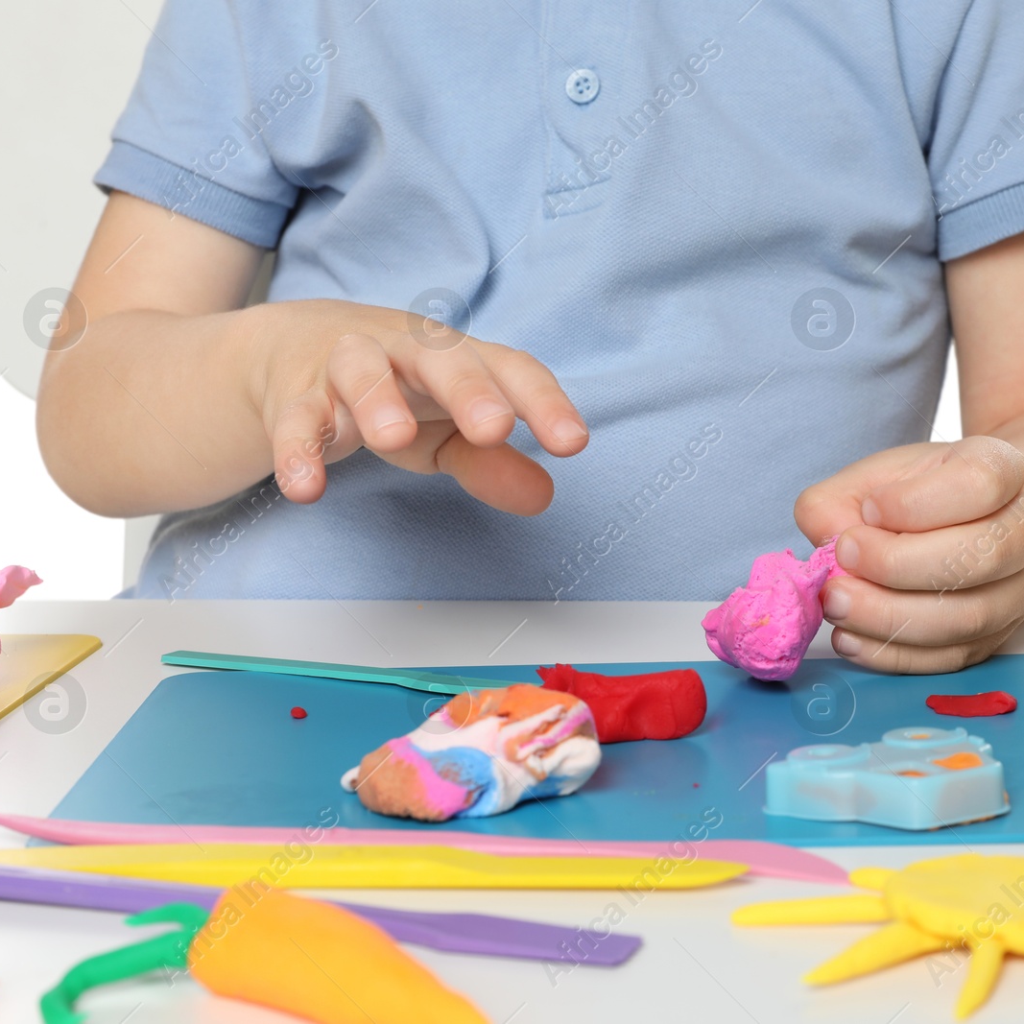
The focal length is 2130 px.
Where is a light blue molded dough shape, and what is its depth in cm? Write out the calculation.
Position in the image: (892, 780)
Edge pixels: (766, 786), (1002, 777)
Span in the image = √((1002 - 766)² + (786 - 777)²) = 236 px
Real span ≈ 5.5 cm
Depth = focal length × real span / span in the image = 2130 × 5.5 / 236 = 49.6 cm
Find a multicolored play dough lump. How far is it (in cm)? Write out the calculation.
Position in the image: (482, 757)
Edge pixels: (346, 788), (592, 726)
Span in the image = √((592 - 346)² + (788 - 726)²) = 254 px
Real span ≈ 6.0 cm
Depth = focal length × real span / span in the image = 2130 × 6.0 / 254 = 50.3 cm
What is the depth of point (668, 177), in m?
0.726
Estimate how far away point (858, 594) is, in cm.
59.9
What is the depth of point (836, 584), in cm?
60.2
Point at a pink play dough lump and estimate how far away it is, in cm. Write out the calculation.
Position in the image: (773, 613)
Edge pixels: (728, 663), (833, 539)
Span in the image = √((833 - 728)² + (663 - 539)²) = 162 px
Real span ≈ 4.5 cm
Depth = focal length × real span / span in the image = 2130 × 4.5 / 162 = 59.2 cm
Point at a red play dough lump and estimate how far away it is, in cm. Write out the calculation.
Position in the image: (635, 702)
Edge pixels: (536, 675), (705, 713)
Span in the image = √((705 - 536)² + (713 - 675)²) = 173 px
Real span ≈ 4.5 cm
Depth = focal length × real span / span in the image = 2130 × 4.5 / 173 = 55.4 cm
